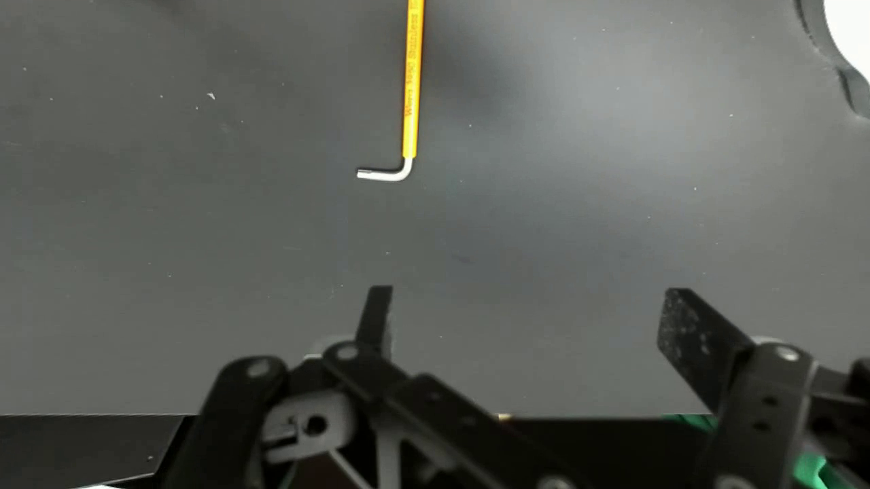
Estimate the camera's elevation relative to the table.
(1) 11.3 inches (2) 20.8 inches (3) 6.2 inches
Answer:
1
